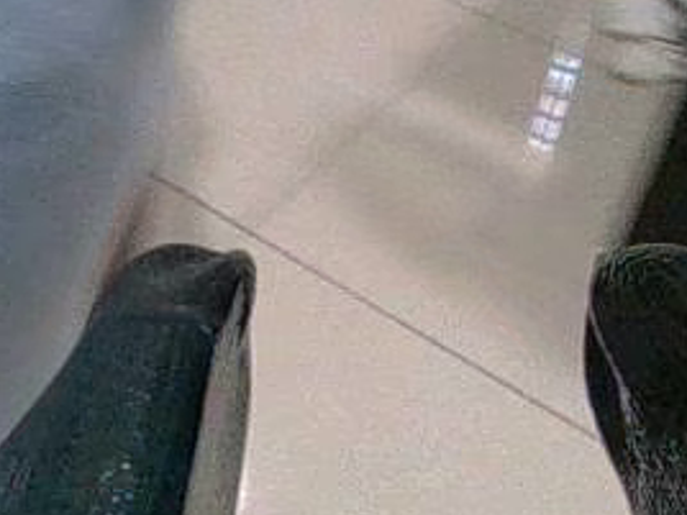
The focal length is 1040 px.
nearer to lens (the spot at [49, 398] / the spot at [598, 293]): spot at [49, 398]
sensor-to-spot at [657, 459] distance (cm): 8.6
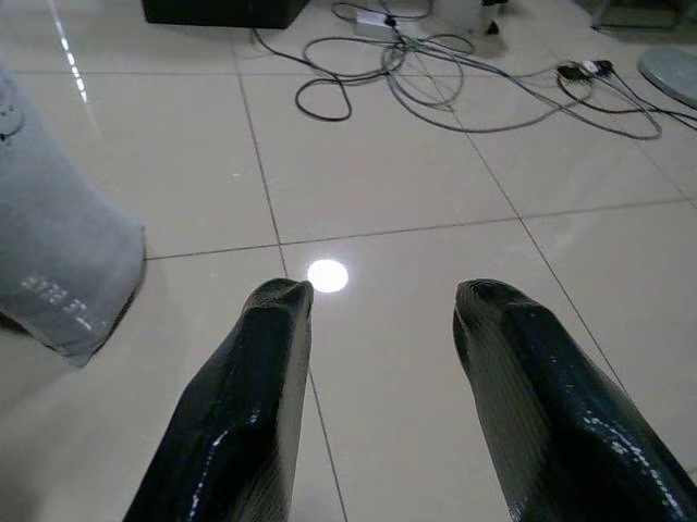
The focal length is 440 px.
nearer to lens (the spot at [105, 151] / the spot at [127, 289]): spot at [127, 289]
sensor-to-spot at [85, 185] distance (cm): 62.5
